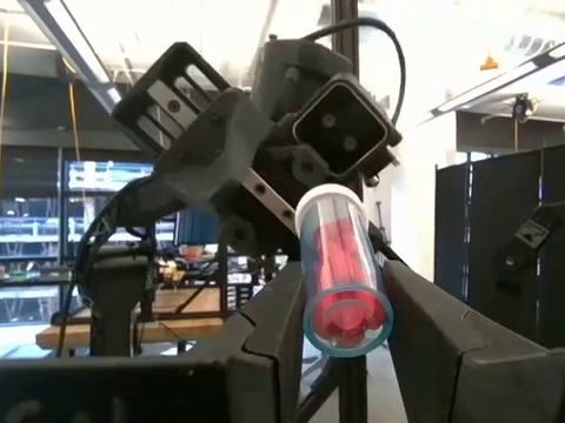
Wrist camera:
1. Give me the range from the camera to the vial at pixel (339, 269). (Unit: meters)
0.095
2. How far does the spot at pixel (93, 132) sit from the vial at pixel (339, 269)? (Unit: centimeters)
470.0
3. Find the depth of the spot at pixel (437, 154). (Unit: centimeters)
438.7
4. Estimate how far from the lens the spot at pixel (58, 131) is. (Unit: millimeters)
4144
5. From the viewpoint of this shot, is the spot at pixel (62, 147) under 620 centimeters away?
Yes.
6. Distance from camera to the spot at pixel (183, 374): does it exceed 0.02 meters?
Yes.
